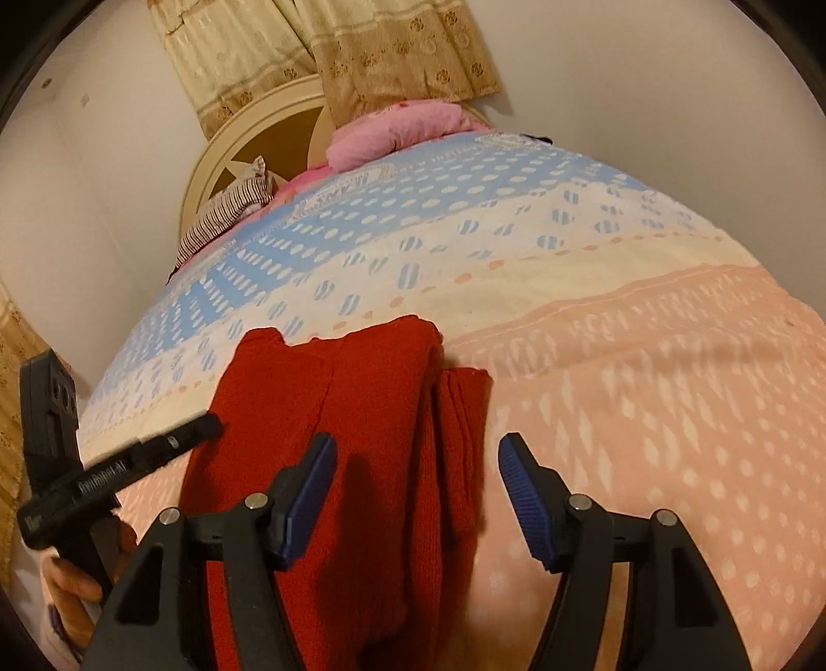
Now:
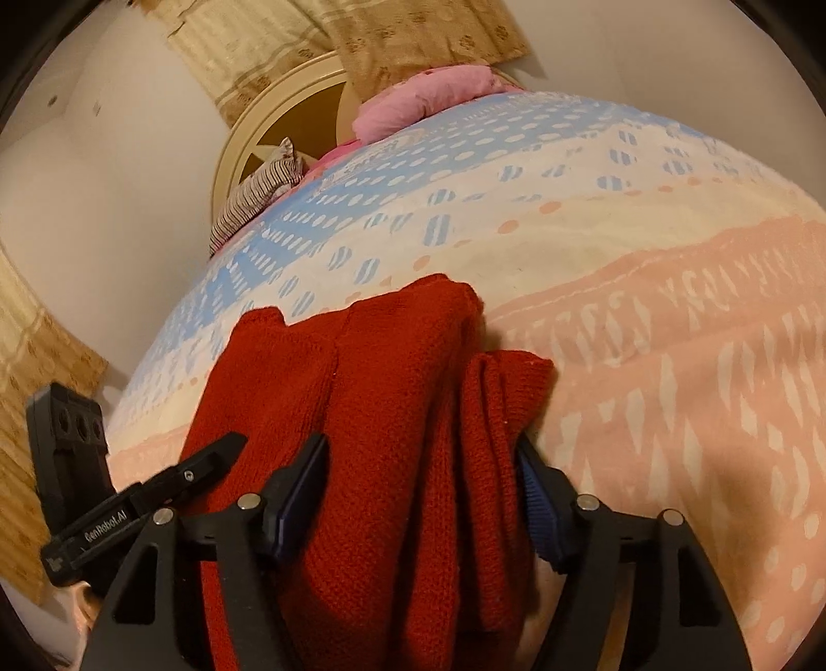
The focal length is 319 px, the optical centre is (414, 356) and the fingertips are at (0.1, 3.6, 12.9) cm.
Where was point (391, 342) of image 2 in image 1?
[380, 366]
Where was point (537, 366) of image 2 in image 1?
[479, 376]
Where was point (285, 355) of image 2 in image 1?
[287, 372]
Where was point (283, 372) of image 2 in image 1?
[286, 386]
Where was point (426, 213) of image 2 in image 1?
[399, 259]
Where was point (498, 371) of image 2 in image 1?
[454, 380]
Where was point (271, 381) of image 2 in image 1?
[275, 392]
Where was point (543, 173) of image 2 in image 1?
[495, 230]
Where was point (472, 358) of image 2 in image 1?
[438, 372]
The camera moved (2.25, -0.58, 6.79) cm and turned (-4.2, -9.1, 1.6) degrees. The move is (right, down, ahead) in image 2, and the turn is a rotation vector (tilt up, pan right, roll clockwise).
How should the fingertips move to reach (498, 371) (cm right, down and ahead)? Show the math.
In image 1: (454, 380)
Lens distortion: small
With the camera's turn undone = (454, 380) rotated by (4.2, 9.1, -1.6) degrees = (507, 355)
Shift in y = 355 − 371 = -16 px
Pixels from centre = 355 − 356 = -1 px
Depth = (focal length × move down − pixels from centre × move ahead) / shift = (319 × (-0.58) − (-1) × 6.79) / (-16) = (-185.02 − (-6.79)) / (-16) = -178.23 / (-16) = 11.1 cm
Right of the camera = (x − centre x) × depth / focal length = (498 − 414) × 11.1 / 319 = 2.9 cm
Down from the camera = (y − centre y) × depth / focal length = (371 − 356) × 11.1 / 319 = 0.5 cm
From the fingertips = (right, down, depth) − fingertips = (2.9, 0.5, 11.1) − (0.1, 3.6, 12.9) = (2.8, -3.1, -1.8) cm
Between the fingers? no
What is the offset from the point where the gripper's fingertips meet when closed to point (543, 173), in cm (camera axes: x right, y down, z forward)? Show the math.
In image 1: (495, 230)
Lens distortion: too large to triangulate
Estimated depth ≈ 22.3 cm
Right of the camera ≈ 11.0 cm
Down from the camera ≈ -15.6 cm
From the fingertips = (right, down, depth) − fingertips = (11.0, -15.6, 22.3) − (0.1, 3.6, 12.9) = (10.9, -19.2, 9.4) cm
Between the fingers? no
